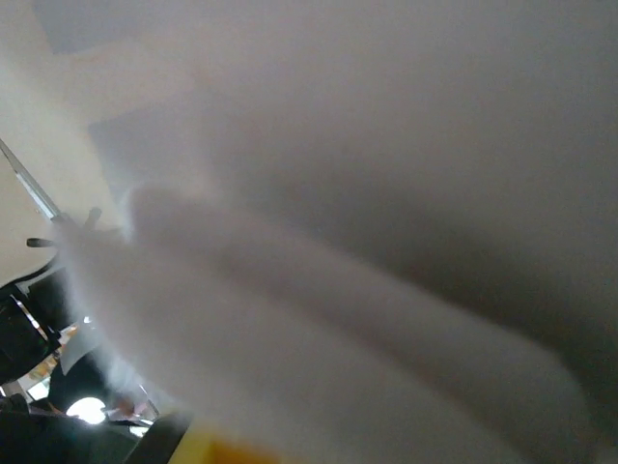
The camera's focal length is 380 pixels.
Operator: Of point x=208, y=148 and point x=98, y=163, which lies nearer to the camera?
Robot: Point x=208, y=148.
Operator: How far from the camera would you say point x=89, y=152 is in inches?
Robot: 6.9 inches.
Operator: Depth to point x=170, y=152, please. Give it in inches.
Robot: 4.1 inches.
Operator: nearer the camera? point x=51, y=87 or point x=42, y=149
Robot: Point x=51, y=87.
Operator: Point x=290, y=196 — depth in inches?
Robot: 2.8 inches.
